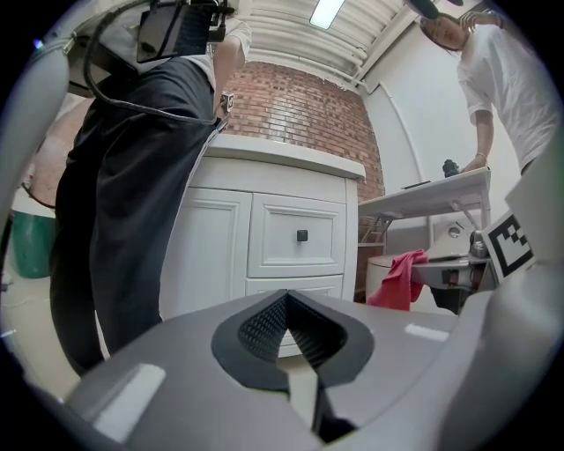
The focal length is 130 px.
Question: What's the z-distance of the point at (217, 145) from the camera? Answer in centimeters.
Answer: Around 29.2 centimeters

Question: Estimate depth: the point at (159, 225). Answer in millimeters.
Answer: Around 172 millimeters

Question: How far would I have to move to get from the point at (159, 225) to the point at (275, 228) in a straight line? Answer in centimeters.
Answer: Around 25.8 centimeters

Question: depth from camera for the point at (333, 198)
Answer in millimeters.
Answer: Around 402 millimeters

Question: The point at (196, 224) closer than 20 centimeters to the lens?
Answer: No

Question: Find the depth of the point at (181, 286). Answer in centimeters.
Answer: Around 28.0 centimeters

